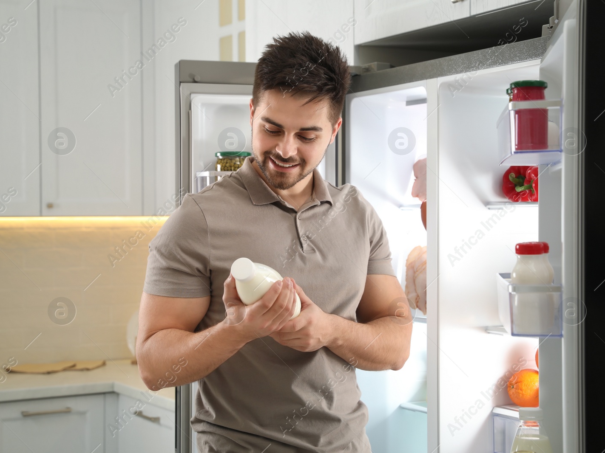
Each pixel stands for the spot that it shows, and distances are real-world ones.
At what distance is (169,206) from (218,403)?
5.02ft

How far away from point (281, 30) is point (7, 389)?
1611 mm

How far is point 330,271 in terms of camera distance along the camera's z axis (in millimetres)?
1063

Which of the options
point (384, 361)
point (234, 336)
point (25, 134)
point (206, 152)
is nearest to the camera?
point (234, 336)

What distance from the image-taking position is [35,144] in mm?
2302

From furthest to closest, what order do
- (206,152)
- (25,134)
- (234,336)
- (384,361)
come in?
(25,134) > (206,152) > (384,361) > (234,336)

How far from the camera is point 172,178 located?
241 cm

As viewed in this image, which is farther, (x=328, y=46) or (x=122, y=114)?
(x=122, y=114)

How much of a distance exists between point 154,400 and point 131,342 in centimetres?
53

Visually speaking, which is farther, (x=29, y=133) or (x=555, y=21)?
(x=29, y=133)

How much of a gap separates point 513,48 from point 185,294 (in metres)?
0.85

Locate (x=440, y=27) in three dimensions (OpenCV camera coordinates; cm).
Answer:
(34, -49, 150)

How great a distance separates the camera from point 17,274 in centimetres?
259

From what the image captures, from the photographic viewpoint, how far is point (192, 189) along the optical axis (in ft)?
5.31

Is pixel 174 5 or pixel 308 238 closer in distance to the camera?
pixel 308 238

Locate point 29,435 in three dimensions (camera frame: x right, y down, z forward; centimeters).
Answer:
(-99, 76, 226)

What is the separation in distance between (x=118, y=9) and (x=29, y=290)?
1215 mm

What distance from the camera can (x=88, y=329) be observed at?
8.89 ft

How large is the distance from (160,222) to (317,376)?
5.77 feet

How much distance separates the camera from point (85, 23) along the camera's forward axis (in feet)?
7.78

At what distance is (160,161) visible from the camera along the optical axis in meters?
2.42

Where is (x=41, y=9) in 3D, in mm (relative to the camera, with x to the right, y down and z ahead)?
(-976, -812, 2321)

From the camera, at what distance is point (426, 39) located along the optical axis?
1.63 meters
